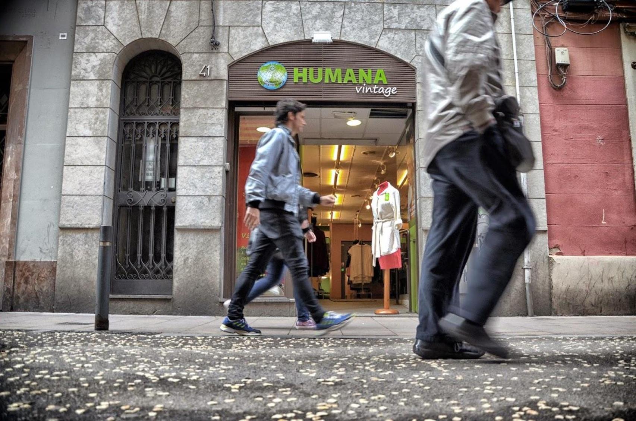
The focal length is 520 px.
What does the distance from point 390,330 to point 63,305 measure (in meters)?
4.87

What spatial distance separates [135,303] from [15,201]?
7.85ft

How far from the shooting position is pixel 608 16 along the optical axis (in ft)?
27.1

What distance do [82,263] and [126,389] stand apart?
20.3 ft

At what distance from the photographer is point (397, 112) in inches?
338

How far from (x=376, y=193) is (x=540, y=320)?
3228 millimetres

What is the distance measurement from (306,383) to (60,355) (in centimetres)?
150

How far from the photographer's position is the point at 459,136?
2605 mm

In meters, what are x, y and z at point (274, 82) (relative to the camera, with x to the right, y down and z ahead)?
(-0.67, -1.94, 7.94)

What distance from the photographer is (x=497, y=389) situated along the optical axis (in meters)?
1.86

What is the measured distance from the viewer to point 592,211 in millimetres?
7828

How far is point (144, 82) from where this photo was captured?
8383 millimetres

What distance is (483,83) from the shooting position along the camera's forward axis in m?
2.59

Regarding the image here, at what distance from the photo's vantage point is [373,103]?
809 centimetres

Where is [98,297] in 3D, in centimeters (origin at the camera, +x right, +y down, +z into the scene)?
(-199, 79, 473)

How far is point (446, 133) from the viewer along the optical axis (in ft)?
8.71

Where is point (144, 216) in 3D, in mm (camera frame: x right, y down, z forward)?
(-2656, 88, 7984)

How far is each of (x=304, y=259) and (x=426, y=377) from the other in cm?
220

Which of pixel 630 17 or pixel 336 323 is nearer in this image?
pixel 336 323

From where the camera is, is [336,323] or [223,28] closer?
[336,323]

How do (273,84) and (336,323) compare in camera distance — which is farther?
(273,84)
